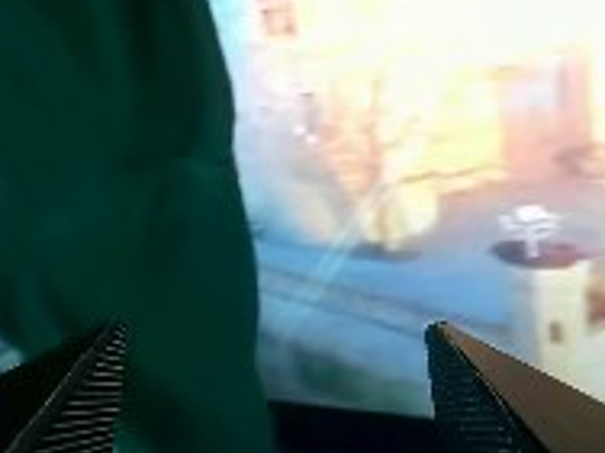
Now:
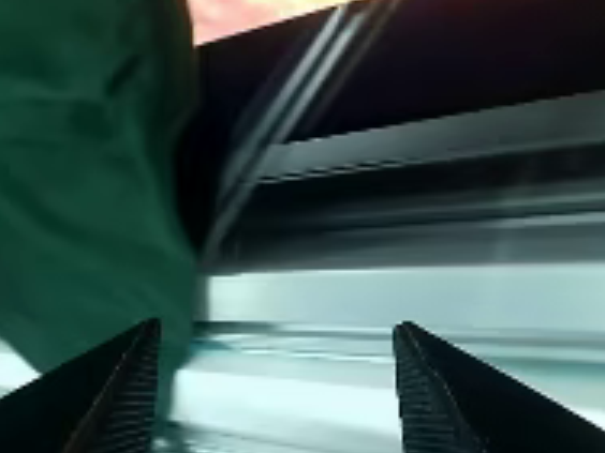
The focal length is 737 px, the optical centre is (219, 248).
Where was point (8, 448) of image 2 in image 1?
on the gripper
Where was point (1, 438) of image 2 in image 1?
on the gripper
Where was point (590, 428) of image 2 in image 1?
on the gripper
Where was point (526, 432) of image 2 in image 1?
on the gripper
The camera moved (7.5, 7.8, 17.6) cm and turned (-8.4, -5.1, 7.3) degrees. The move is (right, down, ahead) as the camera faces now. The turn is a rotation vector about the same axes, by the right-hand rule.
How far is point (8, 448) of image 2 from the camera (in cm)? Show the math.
In image 1: it moves with the camera, so can't triangulate
Depth by eye ≈ 11.0 cm
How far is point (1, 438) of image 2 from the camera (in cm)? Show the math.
In image 1: it moves with the camera, so can't triangulate
Depth by eye ≈ 11.2 cm
